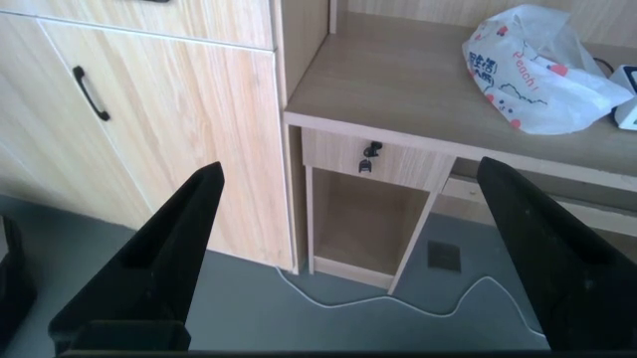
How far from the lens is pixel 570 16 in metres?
0.718

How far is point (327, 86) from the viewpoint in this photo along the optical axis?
0.620m

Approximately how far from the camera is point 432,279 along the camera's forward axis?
1.060 metres

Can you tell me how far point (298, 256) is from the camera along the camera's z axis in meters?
0.966

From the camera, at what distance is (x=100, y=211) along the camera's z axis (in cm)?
107.5

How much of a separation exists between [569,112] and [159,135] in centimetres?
75.6

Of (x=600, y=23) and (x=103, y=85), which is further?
(x=600, y=23)

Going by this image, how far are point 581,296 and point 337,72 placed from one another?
628 millimetres

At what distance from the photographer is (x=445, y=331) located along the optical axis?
0.972 m

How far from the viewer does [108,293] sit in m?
0.073

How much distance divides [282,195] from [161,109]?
0.989 feet

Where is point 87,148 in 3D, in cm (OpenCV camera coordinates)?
(-57.7, -9.9, 81.0)

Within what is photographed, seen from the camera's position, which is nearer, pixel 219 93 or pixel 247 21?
pixel 247 21

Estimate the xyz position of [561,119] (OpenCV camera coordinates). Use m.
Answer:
(0.386, -0.109, 0.519)

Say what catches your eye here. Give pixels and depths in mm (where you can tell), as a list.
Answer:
- shopping bag (533,69): 524 mm
- scanner (627,114)

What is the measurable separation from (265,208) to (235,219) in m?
0.123

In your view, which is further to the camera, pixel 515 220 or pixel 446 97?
pixel 446 97

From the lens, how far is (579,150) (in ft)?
1.726
